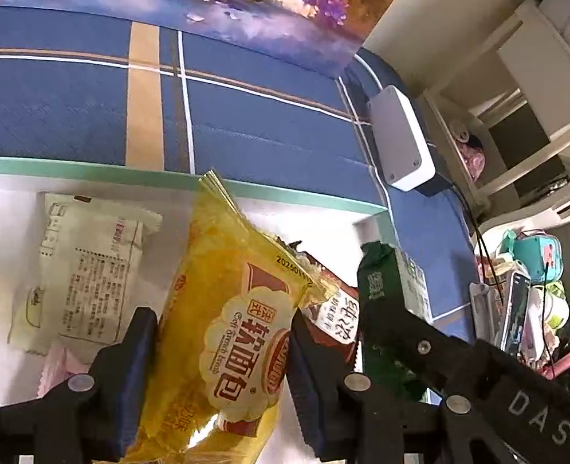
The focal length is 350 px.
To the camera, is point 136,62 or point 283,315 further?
point 136,62

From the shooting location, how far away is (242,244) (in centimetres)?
11.0

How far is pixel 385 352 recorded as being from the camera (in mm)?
138

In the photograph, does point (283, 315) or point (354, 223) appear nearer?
point (283, 315)

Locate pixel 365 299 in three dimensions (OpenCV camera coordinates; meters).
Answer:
(0.037, 0.030, 0.156)

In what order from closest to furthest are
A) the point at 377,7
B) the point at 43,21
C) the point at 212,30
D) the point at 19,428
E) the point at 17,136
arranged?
1. the point at 19,428
2. the point at 17,136
3. the point at 43,21
4. the point at 212,30
5. the point at 377,7

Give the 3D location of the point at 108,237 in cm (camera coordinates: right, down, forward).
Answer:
(-8.7, 0.3, 15.9)

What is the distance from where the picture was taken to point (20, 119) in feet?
0.549

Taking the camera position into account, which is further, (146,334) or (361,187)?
(361,187)

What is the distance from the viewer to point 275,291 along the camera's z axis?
107 millimetres

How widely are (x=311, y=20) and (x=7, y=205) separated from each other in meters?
0.319

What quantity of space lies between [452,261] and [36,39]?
478 millimetres

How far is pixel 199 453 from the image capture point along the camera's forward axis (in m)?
0.089

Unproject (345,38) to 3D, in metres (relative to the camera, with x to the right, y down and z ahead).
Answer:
(0.075, -0.209, 0.343)

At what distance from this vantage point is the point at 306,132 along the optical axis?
0.316 metres

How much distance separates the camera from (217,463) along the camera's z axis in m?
0.092

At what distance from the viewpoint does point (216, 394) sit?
0.091 m

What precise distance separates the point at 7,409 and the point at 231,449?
0.066 meters

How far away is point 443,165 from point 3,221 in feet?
1.404

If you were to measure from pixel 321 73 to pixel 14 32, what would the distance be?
319 millimetres

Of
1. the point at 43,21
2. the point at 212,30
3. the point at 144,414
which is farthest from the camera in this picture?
the point at 212,30

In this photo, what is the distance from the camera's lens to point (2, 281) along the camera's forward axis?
13.3cm
